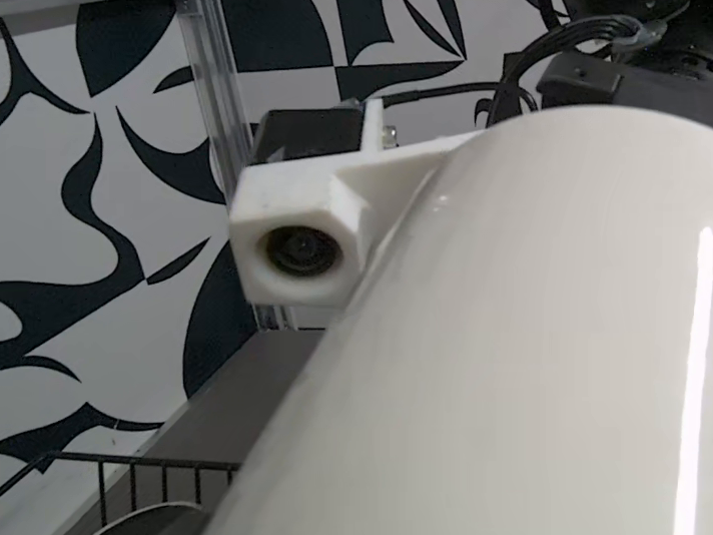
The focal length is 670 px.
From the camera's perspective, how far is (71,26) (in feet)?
2.432

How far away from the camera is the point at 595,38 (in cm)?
19.8

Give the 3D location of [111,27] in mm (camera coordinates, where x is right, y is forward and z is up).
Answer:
(-247, 783, 243)

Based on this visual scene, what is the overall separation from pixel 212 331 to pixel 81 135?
0.285 meters

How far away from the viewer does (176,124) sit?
2.867ft

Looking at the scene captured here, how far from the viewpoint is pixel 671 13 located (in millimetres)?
191

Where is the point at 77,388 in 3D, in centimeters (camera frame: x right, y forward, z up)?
(-25.2, 76.9, -10.2)

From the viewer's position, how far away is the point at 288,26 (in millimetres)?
855

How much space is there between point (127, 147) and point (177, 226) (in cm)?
11.1

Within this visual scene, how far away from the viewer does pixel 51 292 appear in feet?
2.432

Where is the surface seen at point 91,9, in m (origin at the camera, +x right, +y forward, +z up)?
(-0.258, 0.760, 0.252)

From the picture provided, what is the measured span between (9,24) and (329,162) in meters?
0.605

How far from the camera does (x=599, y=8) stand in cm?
20.1

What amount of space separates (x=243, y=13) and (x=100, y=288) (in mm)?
342

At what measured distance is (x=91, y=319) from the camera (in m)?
0.781

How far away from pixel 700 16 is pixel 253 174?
157 mm

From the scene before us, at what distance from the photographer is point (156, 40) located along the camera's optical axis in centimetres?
83.9
